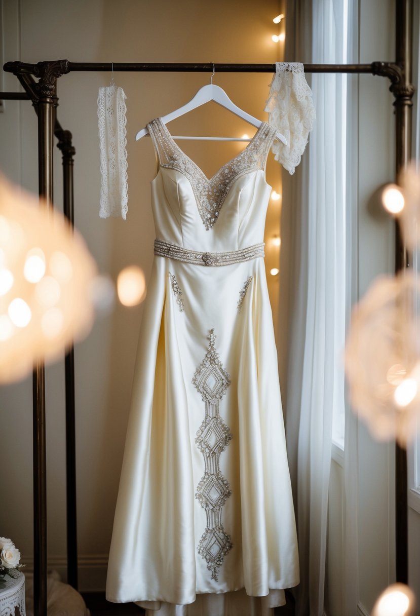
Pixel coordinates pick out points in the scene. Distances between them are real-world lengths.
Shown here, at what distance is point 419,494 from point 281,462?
43cm

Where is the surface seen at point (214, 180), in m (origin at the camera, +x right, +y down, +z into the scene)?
(0.02, -0.44, 1.77)

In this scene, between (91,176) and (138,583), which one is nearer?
(138,583)

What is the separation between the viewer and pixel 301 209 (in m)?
2.04

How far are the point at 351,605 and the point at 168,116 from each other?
1704mm

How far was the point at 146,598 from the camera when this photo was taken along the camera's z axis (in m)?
1.63

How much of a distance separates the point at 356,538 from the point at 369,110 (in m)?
1.36

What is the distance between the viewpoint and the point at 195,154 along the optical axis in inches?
99.2

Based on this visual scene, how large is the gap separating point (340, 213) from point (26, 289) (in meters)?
1.53

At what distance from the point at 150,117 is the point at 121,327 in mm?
1041

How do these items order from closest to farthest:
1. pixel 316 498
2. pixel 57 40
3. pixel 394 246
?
pixel 394 246
pixel 316 498
pixel 57 40

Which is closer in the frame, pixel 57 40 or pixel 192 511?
pixel 192 511

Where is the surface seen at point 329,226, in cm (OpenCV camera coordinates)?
(43, -29, 183)

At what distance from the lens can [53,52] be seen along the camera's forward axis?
2482 millimetres

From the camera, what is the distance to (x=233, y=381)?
174cm

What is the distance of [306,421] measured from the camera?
1.98m

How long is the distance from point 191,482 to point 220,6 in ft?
7.27

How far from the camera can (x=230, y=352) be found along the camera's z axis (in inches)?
68.5

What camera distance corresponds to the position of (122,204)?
5.35 feet

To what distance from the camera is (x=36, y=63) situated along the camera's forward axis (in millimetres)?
2465

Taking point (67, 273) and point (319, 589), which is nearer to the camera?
point (319, 589)

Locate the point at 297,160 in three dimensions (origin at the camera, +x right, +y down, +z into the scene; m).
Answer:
(0.29, -0.49, 1.69)

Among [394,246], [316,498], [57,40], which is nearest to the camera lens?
[394,246]
